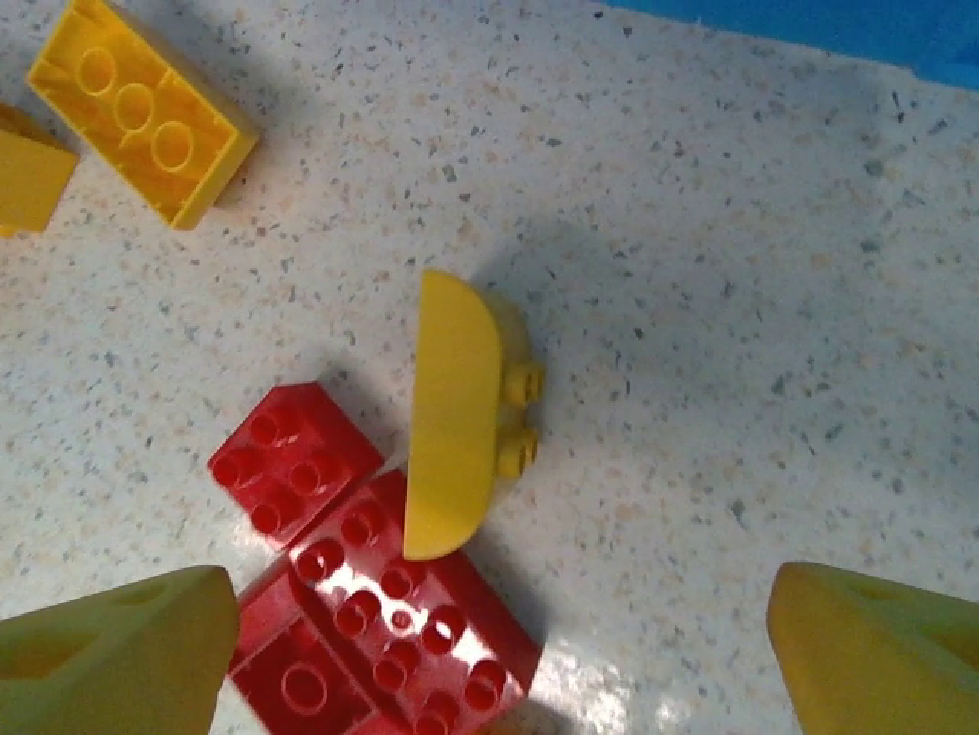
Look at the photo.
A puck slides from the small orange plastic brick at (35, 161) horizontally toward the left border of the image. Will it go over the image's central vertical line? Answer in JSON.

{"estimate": "no"}

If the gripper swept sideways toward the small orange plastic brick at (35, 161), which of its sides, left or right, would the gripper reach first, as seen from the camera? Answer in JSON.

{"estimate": "right"}

